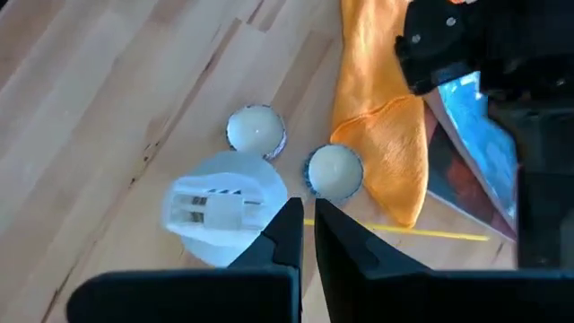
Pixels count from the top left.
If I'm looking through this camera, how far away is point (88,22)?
13.3 inches
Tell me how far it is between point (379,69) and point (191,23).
9.1 inches
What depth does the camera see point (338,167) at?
11.9 inches
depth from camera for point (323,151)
11.8 inches
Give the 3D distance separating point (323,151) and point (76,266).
11.1 inches
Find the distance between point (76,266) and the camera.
11.7 inches
